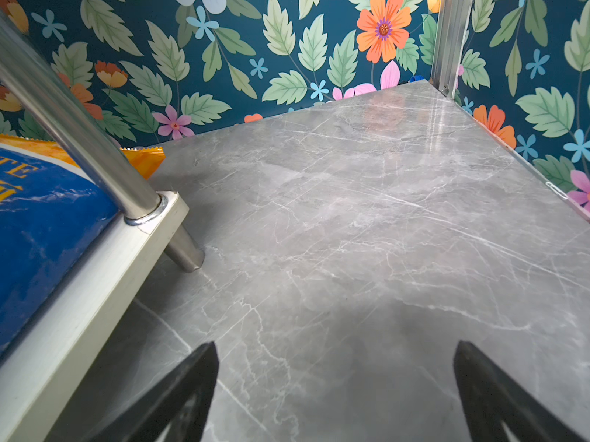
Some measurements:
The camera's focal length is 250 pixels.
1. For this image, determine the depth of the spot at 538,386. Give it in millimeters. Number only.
123
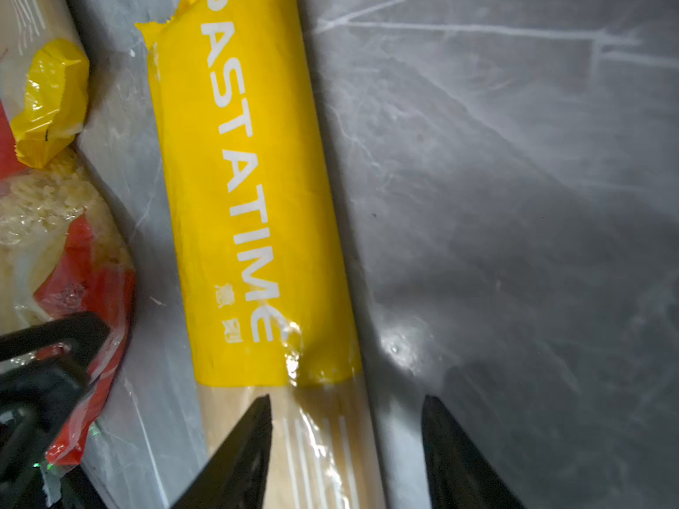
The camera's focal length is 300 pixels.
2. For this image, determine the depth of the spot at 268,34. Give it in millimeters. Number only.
102
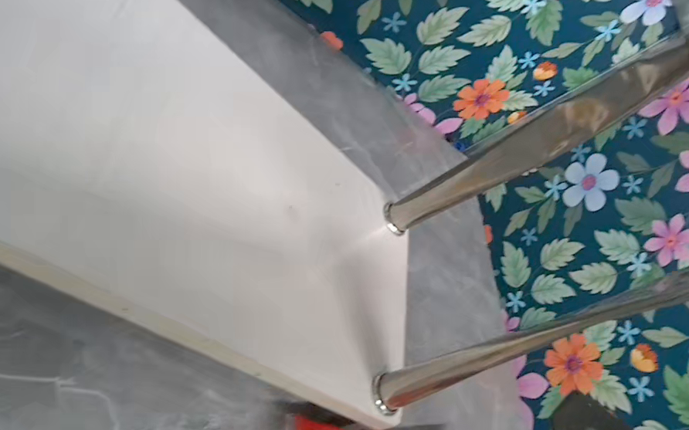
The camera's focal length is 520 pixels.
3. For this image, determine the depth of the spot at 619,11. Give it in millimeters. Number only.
667
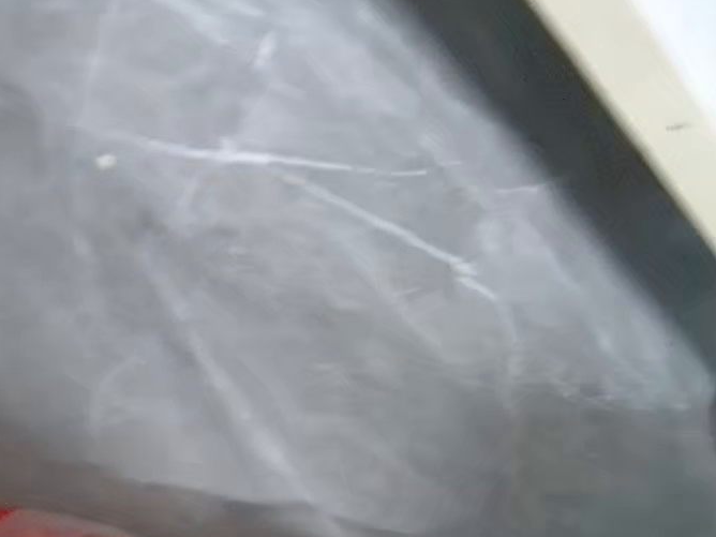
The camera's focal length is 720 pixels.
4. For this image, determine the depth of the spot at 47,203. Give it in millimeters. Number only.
143
